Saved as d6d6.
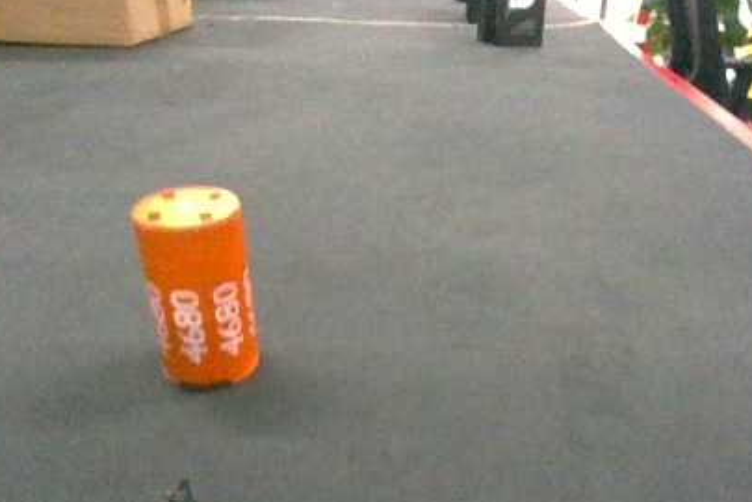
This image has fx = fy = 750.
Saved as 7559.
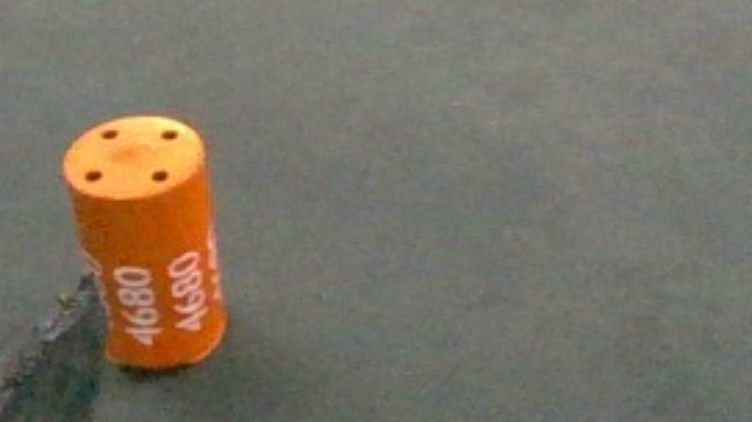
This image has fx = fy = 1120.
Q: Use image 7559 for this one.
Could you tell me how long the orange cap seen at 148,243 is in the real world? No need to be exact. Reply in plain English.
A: Probably 3 inches.
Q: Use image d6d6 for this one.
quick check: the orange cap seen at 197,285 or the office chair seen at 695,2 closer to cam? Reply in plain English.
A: The closer one is the orange cap.
